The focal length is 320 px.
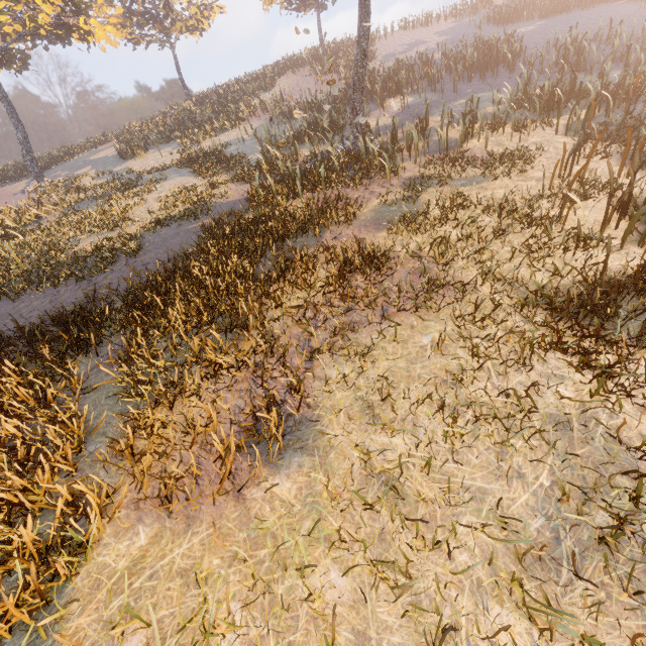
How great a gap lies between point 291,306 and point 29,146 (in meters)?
28.6

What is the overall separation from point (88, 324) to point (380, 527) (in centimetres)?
634

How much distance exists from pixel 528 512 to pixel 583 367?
6.24 ft

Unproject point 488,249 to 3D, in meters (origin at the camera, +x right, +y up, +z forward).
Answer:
(3.13, 1.39, 6.13)

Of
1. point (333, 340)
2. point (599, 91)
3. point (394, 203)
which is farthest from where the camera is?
point (599, 91)

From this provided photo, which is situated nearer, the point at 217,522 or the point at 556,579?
the point at 556,579

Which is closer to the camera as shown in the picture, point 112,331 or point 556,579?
point 556,579

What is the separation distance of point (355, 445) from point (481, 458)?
4.55ft

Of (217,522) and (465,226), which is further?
(465,226)

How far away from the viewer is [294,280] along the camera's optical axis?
644 centimetres

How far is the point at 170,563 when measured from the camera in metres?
3.14

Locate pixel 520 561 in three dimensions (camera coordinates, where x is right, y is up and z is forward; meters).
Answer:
(1.69, -2.04, 2.77)

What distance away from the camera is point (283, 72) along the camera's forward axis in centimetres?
3188

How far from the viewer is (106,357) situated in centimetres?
583

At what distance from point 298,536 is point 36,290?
31.4 feet

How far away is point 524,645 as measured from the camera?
2500 millimetres

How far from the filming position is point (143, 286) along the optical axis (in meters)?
7.81

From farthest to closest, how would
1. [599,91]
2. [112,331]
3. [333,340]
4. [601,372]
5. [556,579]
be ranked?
[599,91] > [112,331] > [333,340] > [601,372] > [556,579]

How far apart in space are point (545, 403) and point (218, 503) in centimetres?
396

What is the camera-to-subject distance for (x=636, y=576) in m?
2.65

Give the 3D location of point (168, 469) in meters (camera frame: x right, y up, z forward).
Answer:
(-1.90, -1.80, 3.96)

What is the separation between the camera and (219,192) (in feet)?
42.4

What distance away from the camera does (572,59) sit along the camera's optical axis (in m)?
13.4
